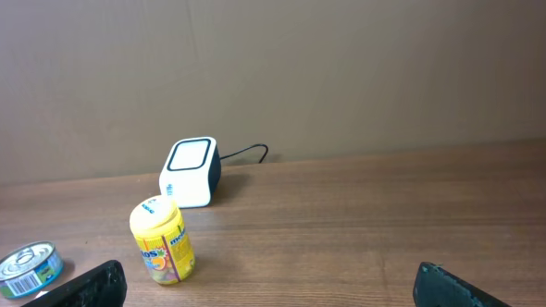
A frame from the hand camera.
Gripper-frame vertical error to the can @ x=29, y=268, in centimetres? Move 20.4cm down.
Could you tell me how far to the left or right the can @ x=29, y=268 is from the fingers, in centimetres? About 30.6cm to the left, I think.
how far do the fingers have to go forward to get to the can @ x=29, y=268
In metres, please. About 0.214m along the axis.
